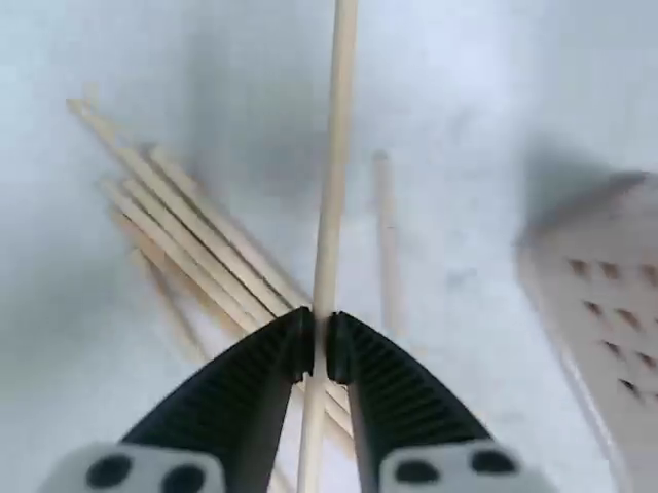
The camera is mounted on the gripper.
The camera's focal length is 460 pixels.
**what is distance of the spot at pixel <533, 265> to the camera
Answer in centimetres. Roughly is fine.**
The estimated depth of the spot at pixel <533, 265> from the camera is 19 centimetres.

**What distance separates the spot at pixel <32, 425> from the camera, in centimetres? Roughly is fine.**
The camera sees the spot at pixel <32, 425> at a depth of 17 centimetres.

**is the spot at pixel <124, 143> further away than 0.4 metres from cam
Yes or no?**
No.

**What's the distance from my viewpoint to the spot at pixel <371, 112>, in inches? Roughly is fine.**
The z-distance from the camera to the spot at pixel <371, 112> is 7 inches.

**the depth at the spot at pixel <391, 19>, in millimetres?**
The estimated depth of the spot at pixel <391, 19> from the camera is 180 millimetres.

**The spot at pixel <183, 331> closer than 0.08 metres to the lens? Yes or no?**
No.

